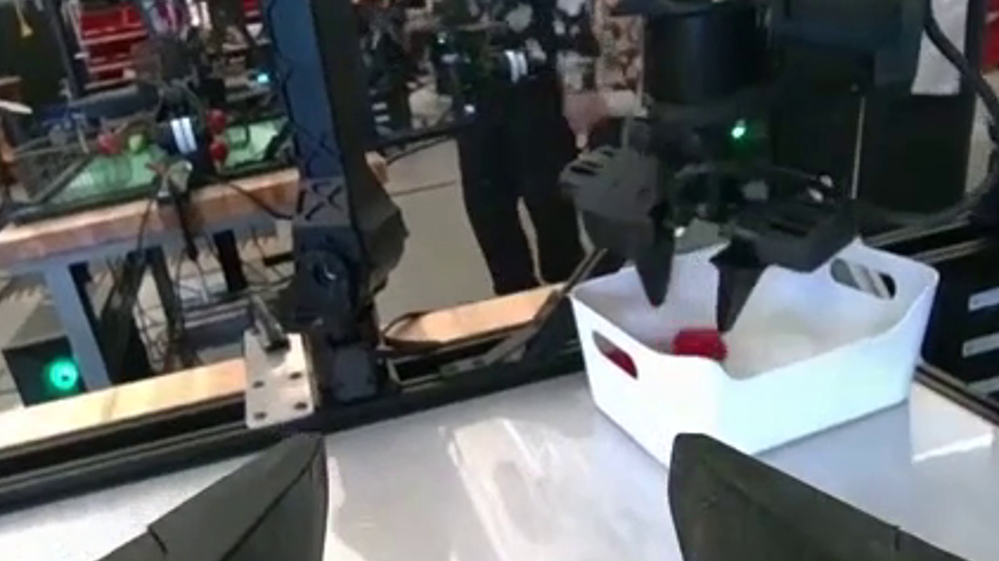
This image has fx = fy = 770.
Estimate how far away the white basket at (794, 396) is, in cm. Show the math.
Physical size ~ 20.5 cm
Edge pixels: (587, 380), (929, 311)
Size in pixels = sqrt((929 - 587)**2 + (380 - 311)**2) = 349 px
Depth = focal length * physical size / size in pixels = 770 * 20.5 / 349 = 45.2 cm
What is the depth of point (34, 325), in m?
2.019
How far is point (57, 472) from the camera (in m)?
0.539
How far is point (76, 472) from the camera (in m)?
0.535
